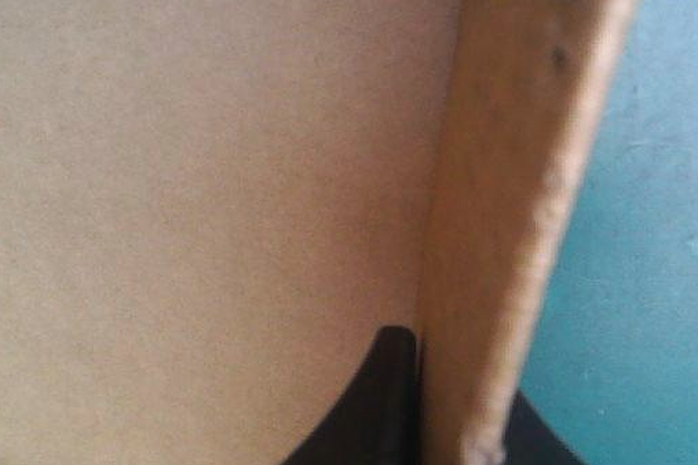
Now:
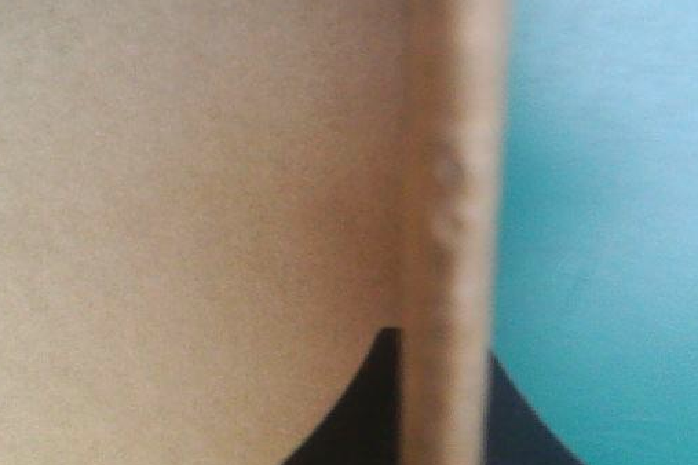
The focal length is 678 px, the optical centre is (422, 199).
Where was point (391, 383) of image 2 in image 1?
on the gripper
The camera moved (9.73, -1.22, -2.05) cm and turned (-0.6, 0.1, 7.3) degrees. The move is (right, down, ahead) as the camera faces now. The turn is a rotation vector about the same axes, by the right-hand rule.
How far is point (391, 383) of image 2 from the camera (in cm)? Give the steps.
In image 1: it moves with the camera, so can't triangulate
Estimated depth ≈ 9.7 cm
